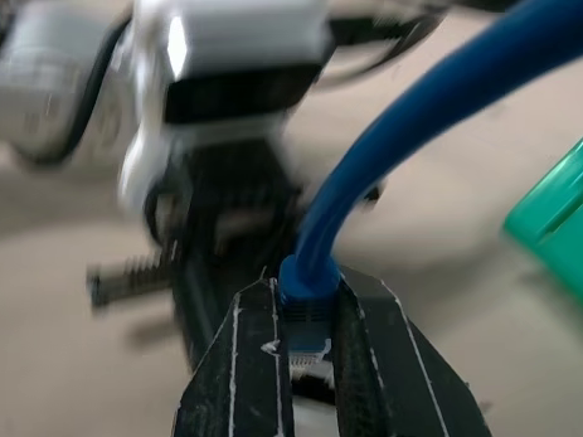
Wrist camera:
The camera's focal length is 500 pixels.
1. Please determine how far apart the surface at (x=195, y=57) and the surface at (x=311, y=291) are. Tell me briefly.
Going straight from the surface at (x=195, y=57) to the surface at (x=311, y=291) covers 6.9 centimeters.
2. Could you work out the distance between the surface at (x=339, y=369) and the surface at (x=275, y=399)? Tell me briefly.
The surface at (x=339, y=369) and the surface at (x=275, y=399) are 1.9 centimeters apart.
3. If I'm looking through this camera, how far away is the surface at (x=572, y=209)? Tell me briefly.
The camera sees the surface at (x=572, y=209) at a depth of 15.7 centimeters.
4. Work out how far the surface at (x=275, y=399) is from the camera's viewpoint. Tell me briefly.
From the viewpoint of this photo, the surface at (x=275, y=399) is 6.2 centimeters away.
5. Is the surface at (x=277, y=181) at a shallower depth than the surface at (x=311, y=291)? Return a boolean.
false
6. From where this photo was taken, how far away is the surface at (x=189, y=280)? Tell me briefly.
Seen from the camera, the surface at (x=189, y=280) lies at a depth of 14.8 centimeters.
